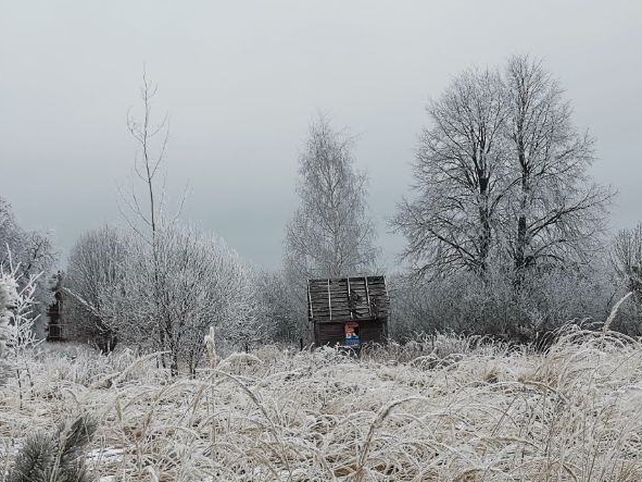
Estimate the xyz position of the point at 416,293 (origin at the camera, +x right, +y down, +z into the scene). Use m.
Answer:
(2.50, 1.39, 19.20)

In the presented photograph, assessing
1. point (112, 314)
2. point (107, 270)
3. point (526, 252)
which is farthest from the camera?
point (107, 270)

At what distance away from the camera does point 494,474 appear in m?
2.15

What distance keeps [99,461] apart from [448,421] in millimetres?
1424

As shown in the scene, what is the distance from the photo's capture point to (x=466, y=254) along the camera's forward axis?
18158 mm

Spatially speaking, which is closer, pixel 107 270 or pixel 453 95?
pixel 453 95

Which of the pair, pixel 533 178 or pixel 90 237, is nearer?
pixel 533 178

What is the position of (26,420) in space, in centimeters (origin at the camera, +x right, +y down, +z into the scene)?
(-131, 80, 301)

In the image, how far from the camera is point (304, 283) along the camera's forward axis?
23.1m

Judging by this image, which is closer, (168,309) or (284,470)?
(284,470)

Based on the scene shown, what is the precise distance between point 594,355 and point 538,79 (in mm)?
16281

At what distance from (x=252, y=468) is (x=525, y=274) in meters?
15.0

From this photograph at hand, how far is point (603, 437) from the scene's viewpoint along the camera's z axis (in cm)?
257

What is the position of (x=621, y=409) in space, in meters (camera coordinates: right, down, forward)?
(1.05, 0.59, 2.61)

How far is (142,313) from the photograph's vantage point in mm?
9906

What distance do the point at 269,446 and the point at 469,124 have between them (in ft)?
56.9

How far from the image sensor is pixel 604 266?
20.0 meters

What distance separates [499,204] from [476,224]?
0.74 metres

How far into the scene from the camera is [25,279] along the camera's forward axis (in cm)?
2150

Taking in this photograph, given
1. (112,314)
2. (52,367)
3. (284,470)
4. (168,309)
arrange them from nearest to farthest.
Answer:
(284,470) < (52,367) < (168,309) < (112,314)

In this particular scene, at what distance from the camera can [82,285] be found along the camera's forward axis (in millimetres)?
28275

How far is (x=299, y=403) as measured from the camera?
332cm

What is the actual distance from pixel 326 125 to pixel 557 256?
9.73 metres
